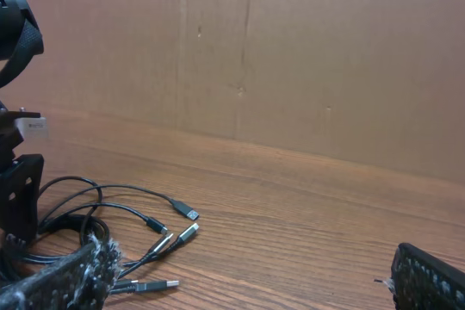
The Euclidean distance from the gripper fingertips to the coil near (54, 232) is fourteen inches.
